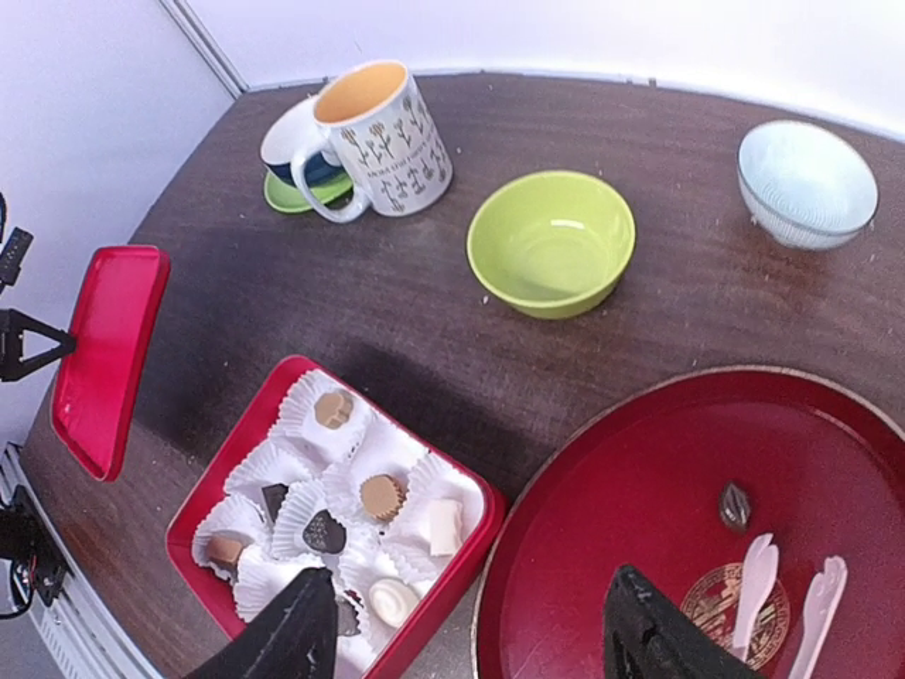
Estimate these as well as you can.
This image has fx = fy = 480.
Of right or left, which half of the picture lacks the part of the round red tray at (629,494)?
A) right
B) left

B

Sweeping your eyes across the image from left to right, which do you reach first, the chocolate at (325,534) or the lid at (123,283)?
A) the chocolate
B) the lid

B

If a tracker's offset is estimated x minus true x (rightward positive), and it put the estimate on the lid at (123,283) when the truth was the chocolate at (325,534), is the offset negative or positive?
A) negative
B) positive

A

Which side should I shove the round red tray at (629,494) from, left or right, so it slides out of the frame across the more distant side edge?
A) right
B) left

A

